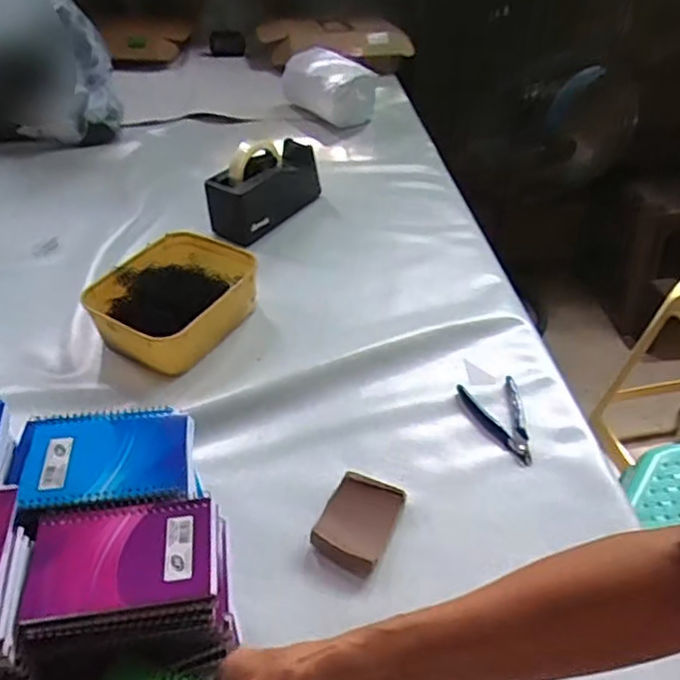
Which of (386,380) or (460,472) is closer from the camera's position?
(460,472)

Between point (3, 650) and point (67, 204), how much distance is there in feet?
2.94

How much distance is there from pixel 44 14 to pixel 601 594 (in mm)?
1355

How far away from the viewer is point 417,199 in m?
1.07

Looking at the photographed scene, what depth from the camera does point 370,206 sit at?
41.58 inches

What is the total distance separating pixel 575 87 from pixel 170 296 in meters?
1.27

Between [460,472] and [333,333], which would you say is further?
[333,333]

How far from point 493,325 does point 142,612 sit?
1.862 ft

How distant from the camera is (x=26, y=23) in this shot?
1.18 m

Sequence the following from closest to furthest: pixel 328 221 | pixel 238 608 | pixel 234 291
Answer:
pixel 238 608, pixel 234 291, pixel 328 221

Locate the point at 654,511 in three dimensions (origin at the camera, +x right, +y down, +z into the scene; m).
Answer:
(0.454, 0.248, 0.862)

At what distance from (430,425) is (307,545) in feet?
0.66

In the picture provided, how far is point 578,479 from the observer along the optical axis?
622 millimetres

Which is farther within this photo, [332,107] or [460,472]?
[332,107]

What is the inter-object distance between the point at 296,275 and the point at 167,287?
0.19 m

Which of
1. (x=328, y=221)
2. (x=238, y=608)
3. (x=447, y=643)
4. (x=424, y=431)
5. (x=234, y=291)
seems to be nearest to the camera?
(x=447, y=643)

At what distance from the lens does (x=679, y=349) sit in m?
1.94

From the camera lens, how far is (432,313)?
81.3 cm

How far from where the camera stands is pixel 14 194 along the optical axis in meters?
1.11

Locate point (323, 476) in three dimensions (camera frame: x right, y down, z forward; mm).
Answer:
(-17, 142, 623)

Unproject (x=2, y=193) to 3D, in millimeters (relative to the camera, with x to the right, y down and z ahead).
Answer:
(-619, -268, 1103)

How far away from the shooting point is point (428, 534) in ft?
1.87

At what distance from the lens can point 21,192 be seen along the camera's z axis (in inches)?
44.03
